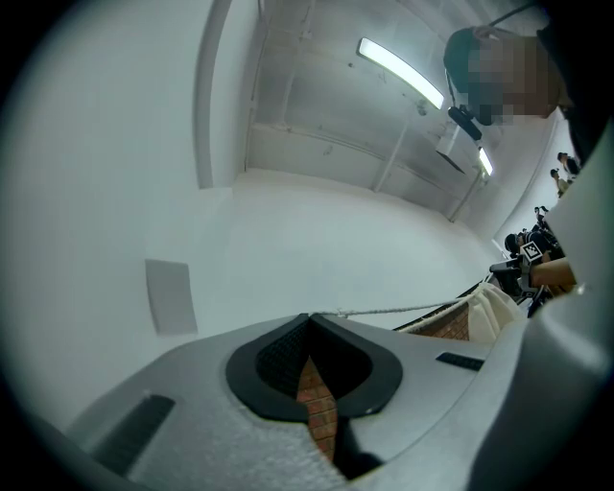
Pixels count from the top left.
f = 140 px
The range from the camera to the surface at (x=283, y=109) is 1133 millimeters.
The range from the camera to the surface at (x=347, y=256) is 805 millimeters.
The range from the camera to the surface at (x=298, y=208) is 1048 millimeters.
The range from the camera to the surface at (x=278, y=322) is 90 millimeters.
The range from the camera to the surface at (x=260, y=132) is 1224 millimeters.
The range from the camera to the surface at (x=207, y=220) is 479 millimeters.
